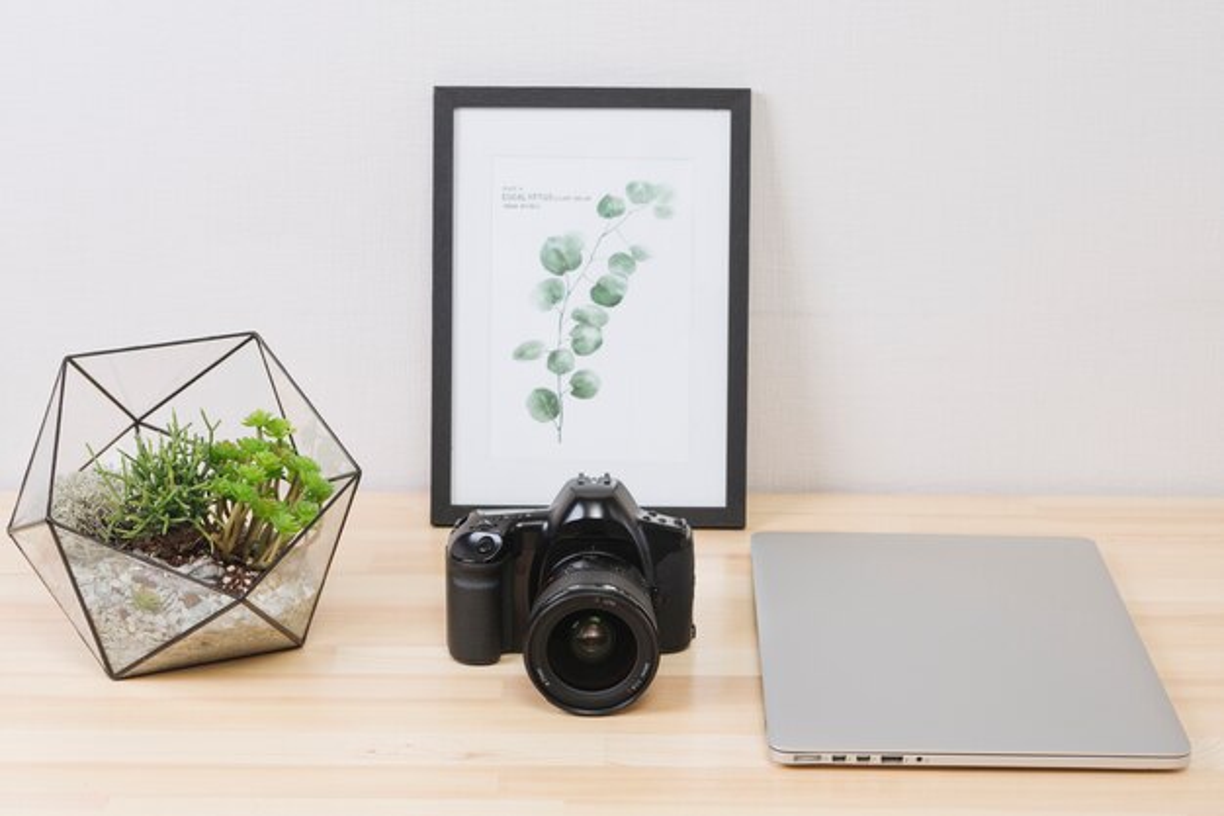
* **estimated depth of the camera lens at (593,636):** 53.9 inches
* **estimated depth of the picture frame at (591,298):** 64.9 inches
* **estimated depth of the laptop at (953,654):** 55.0 inches
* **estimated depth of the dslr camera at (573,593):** 52.0 inches
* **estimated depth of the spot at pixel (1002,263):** 66.0 inches
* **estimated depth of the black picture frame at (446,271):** 64.4 inches
